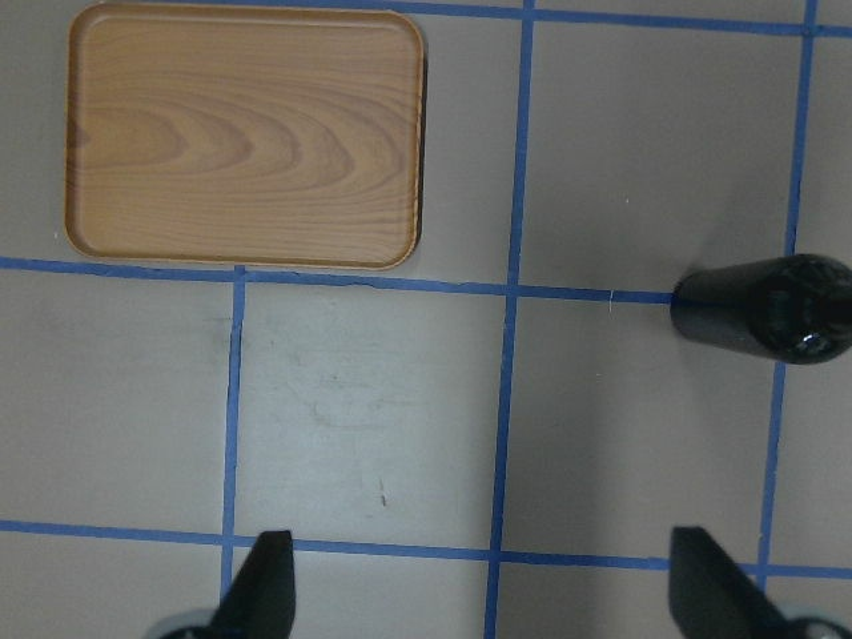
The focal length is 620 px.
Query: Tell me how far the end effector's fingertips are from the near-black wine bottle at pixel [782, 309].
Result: 12.0 inches
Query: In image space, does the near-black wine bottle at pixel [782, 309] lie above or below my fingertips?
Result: above
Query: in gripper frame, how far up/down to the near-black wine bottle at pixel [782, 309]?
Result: up: 1.6 inches
